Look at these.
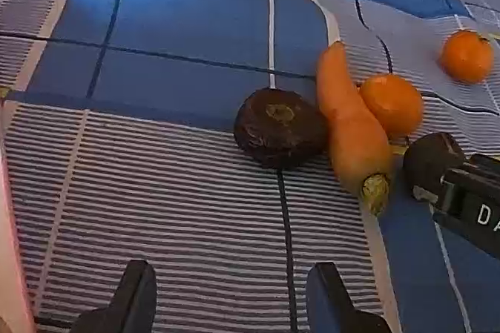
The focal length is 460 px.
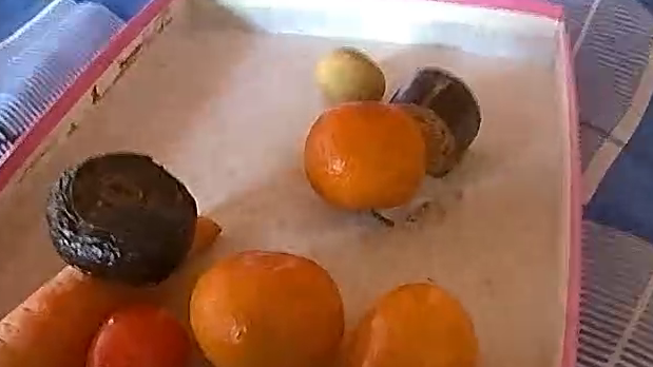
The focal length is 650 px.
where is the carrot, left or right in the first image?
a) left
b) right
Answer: b
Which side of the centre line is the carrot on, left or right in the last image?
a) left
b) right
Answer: a
